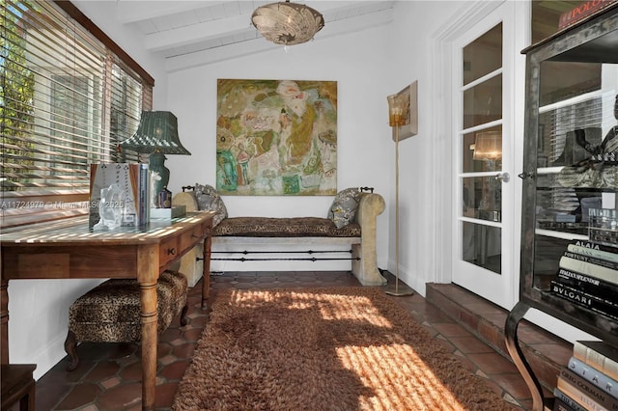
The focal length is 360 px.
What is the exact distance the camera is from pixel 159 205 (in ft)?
7.20

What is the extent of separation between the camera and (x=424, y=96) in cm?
331

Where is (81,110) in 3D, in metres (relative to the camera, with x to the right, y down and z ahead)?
(-1.48, -0.62, 2.36)

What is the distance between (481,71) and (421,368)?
2.16 metres

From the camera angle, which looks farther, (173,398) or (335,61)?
(335,61)

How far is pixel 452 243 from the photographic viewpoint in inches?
123

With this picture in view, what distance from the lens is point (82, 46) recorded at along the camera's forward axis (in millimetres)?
2371

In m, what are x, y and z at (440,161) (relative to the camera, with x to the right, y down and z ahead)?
(1.15, -0.38, 3.16)

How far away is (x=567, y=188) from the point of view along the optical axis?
1.28 metres

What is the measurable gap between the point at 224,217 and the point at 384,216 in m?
1.90

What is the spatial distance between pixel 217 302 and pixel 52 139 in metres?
1.63

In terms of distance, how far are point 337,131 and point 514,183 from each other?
2.47 m

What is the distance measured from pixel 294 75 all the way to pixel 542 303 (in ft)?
12.5

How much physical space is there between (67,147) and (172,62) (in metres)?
2.39

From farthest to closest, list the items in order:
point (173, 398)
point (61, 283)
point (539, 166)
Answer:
point (61, 283) → point (173, 398) → point (539, 166)

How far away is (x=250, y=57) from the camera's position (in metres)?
4.39

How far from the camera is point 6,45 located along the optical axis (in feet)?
5.41

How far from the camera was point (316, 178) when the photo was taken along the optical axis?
441 cm

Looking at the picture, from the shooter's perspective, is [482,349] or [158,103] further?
[158,103]

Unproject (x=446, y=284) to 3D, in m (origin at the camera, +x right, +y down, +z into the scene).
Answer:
(1.17, 0.67, 3.10)

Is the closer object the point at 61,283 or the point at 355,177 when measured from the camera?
the point at 61,283

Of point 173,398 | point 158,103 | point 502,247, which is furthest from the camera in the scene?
point 158,103

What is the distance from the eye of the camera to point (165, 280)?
2197 mm
